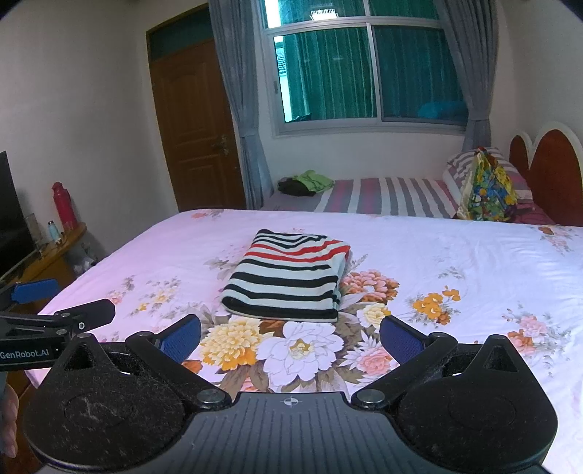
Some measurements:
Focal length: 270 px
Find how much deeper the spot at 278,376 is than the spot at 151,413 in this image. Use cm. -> 32.0 centimeters
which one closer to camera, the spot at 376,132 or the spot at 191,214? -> the spot at 191,214
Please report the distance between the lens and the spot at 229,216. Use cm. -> 95.0 centimeters
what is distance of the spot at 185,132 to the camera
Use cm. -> 232.3 centimeters
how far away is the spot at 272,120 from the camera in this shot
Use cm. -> 211.1 centimeters
